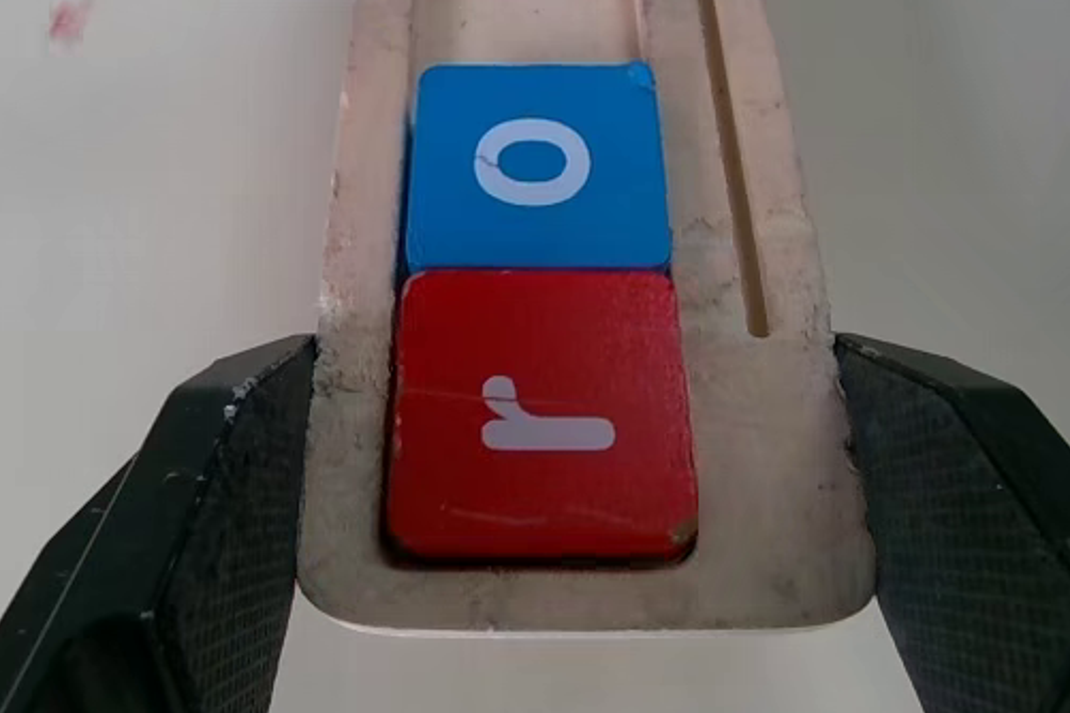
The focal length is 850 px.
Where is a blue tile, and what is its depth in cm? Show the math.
Position in the image: (539, 163)
Edge pixels: (410, 167), (662, 165)
Size in pixels = sqrt((662 - 410)^2 + (167 - 165)^2) = 252 px
True size: about 3.1 cm
Distance from the camera = focal length * true size / size in pixels = 850 * 3.1 / 252 = 10.5 cm
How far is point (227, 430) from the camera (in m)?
0.07
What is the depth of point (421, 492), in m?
0.09
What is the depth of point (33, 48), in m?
0.16
